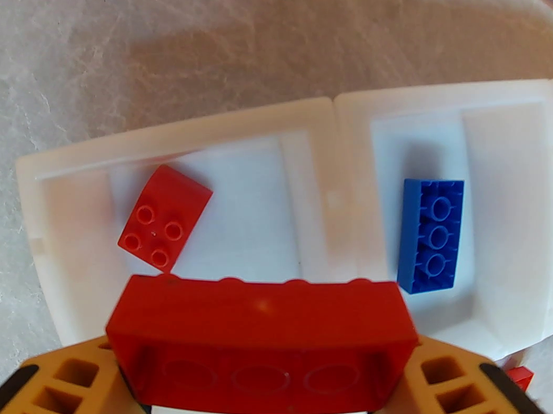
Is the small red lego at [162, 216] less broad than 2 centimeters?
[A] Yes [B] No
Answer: [B]
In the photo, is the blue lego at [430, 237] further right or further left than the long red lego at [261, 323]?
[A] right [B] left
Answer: [A]
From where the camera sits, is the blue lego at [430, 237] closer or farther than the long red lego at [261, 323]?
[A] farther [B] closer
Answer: [A]
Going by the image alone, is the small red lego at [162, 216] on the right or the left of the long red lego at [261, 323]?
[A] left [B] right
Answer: [A]
